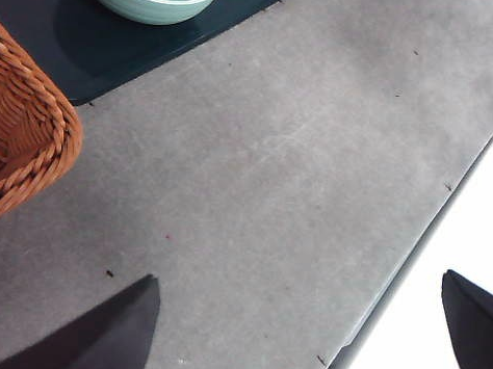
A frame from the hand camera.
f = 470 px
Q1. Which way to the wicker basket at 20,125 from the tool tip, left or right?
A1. Left

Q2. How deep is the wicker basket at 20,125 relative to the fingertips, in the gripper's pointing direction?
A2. 16.2 cm

